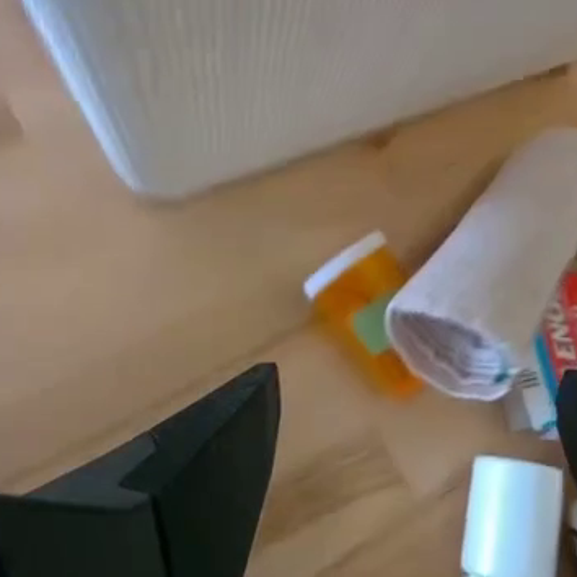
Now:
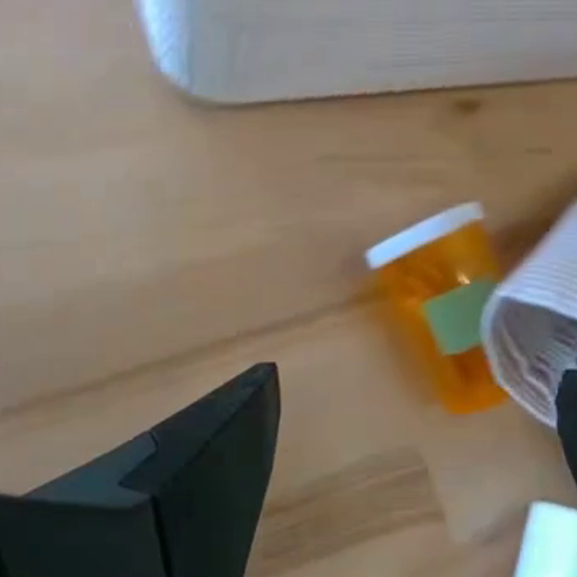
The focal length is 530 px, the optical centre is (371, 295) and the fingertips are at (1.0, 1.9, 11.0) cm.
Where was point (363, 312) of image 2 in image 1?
[314, 332]
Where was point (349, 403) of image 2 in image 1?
[314, 404]
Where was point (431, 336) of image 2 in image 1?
[360, 343]
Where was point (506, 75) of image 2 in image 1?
[406, 111]
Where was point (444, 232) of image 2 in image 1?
[356, 260]
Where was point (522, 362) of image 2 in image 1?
[429, 352]
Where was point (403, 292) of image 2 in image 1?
[338, 313]
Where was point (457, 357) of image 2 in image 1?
[381, 357]
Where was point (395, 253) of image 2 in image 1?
[323, 283]
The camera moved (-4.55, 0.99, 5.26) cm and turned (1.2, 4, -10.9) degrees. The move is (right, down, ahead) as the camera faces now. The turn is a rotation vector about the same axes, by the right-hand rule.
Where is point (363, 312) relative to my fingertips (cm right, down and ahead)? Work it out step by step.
Same point in image 1: (314, 332)
Lens distortion: small
Corrected for the turn = (314, 332) rotated by (-1.2, -4, 10.9) degrees = (269, 328)
Disparity in x = 269 - 363 = -94 px
Pixels from centre = 269 - 371 = -102 px
Depth = (focal length × move right - pixels from centre × move ahead) / disparity = (530 × (-4.55) - (-102) × 5.26) / (-94) = (-2411.5 - (-536.52)) / (-94) = -1874.98 / (-94) = 19.9 cm
Right of the camera = (x - centre x) × depth / focal length = (363 - 371) × 19.9 / 530 = -0.3 cm
Down from the camera = (y - centre y) × depth / focal length = (312 - 295) × 19.9 / 530 = 0.6 cm
Offset = (right, down, depth) - fingertips = (-0.3, 0.6, 19.9) - (1.0, 1.9, 11.0) = (-1.3, -1.3, 8.9) cm
Between the fingers? no
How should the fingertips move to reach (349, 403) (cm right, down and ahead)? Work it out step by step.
Same point in image 1: (314, 404)
Lens distortion: small
Corrected for the turn = (314, 404) rotated by (-1.2, -4, 10.9) degrees = (255, 400)
Disparity in x = 255 - 349 = -94 px
Pixels from centre = 255 - 371 = -116 px
Depth = (focal length × move right - pixels from centre × move ahead) / disparity = (530 × (-4.55) - (-116) × 5.26) / (-94) = (-2411.5 - (-610.16)) / (-94) = -1801.34 / (-94) = 19.2 cm
Right of the camera = (x - centre x) × depth / focal length = (349 - 371) × 19.2 / 530 = -0.8 cm
Down from the camera = (y - centre y) × depth / focal length = (403 - 295) × 19.2 / 530 = 3.9 cm
Offset = (right, down, depth) - fingertips = (-0.8, 3.9, 19.2) - (1.0, 1.9, 11.0) = (-1.8, 2.0, 8.2) cm
Between the fingers? no
